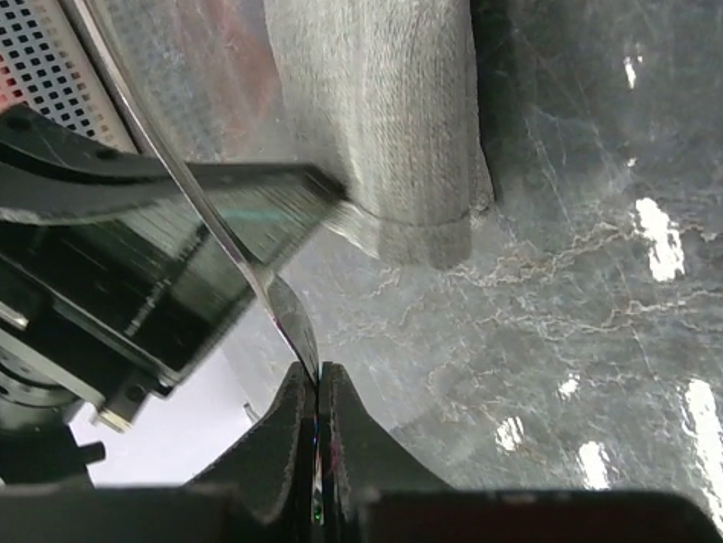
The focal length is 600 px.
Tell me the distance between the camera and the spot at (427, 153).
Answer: The estimated depth of the spot at (427, 153) from the camera is 12.8 cm.
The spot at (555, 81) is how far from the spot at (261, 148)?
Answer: The direct distance between the spot at (261, 148) and the spot at (555, 81) works out to 18.6 cm.
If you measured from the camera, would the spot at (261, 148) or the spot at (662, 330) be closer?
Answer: Of the spot at (261, 148) and the spot at (662, 330), the lower depth value goes to the spot at (662, 330).
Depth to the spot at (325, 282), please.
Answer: The distance from the camera to the spot at (325, 282) comes out to 30.7 cm.
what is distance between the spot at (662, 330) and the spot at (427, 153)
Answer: The estimated distance from the spot at (427, 153) to the spot at (662, 330) is 6.4 cm.
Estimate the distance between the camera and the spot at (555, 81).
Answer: Looking through the camera, the spot at (555, 81) is about 12.4 cm away.
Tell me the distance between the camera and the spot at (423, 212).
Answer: The spot at (423, 212) appears at a camera distance of 13.7 cm.
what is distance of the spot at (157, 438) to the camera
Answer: From the look of it, the spot at (157, 438) is 87.8 cm from the camera.
